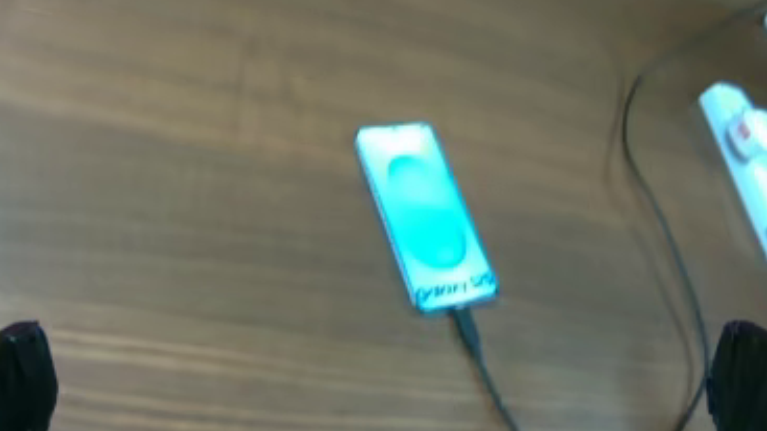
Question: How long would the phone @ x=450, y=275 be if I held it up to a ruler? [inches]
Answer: about 5.7 inches

